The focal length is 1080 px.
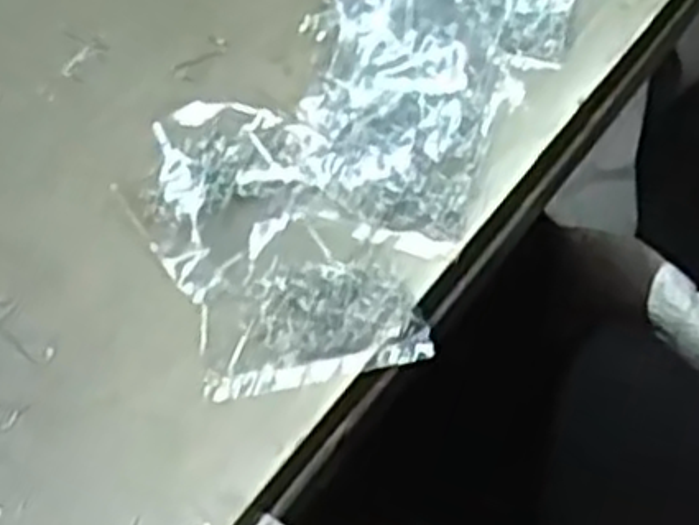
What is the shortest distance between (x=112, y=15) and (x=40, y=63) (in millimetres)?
50

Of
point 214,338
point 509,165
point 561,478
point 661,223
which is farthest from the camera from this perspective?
point 661,223

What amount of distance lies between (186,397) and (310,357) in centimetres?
5.5

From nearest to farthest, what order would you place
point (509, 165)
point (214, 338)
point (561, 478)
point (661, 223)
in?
point (214, 338) → point (509, 165) → point (561, 478) → point (661, 223)

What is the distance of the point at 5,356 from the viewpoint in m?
0.488

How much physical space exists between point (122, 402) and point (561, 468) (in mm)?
258

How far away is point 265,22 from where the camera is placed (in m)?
0.601

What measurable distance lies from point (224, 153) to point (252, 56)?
0.277ft

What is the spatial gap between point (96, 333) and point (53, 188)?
0.297 ft

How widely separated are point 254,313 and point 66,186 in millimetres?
125

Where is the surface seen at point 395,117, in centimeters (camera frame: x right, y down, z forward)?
(2.3, -7.2, 53.5)

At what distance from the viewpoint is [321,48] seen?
575 mm

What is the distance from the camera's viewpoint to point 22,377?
481 millimetres

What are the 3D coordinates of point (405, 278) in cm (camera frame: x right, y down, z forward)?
(2.5, 0.7, 49.0)

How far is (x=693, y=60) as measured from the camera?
0.783m

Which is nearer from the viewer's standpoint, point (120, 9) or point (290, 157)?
point (290, 157)

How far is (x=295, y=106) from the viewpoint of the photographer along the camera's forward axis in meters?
0.562

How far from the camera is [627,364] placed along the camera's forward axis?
629 mm

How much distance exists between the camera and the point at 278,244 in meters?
0.501

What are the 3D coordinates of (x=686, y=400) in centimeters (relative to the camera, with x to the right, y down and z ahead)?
(19.6, 8.0, 61.6)

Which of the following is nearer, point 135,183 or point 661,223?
point 135,183

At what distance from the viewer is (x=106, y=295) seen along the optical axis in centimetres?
50.1
